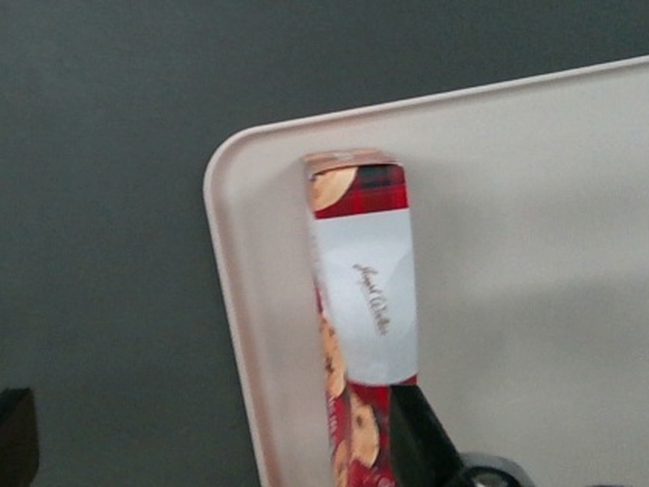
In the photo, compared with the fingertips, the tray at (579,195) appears higher.
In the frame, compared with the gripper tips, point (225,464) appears lower.
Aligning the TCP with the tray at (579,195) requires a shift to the right.
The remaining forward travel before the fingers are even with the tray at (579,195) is 14.4 centimetres.
